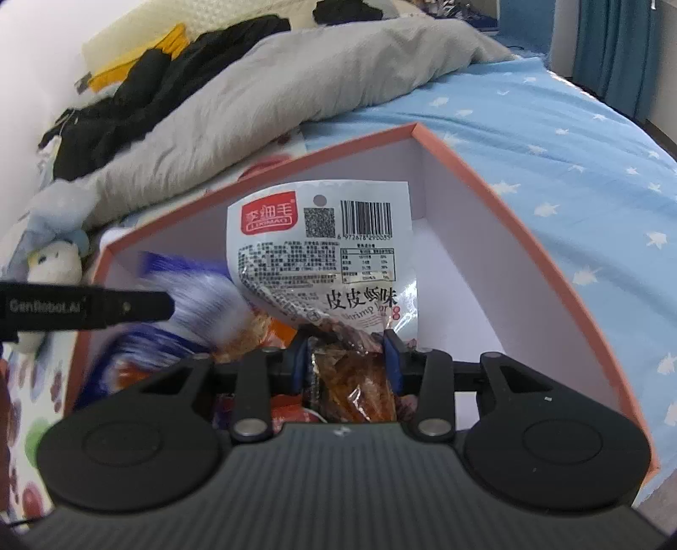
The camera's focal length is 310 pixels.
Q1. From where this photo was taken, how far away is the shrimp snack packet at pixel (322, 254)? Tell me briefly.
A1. About 15.2 cm from the camera.

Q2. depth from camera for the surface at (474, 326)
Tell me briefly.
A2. The depth is 24.9 cm.

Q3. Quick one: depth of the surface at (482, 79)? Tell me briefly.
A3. Looks like 52.1 cm.

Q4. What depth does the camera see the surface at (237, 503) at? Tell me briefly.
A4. Depth: 3.6 cm.

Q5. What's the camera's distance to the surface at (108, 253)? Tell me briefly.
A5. Its depth is about 25.8 cm.

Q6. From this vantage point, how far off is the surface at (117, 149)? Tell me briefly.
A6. Somewhere near 51.7 cm.

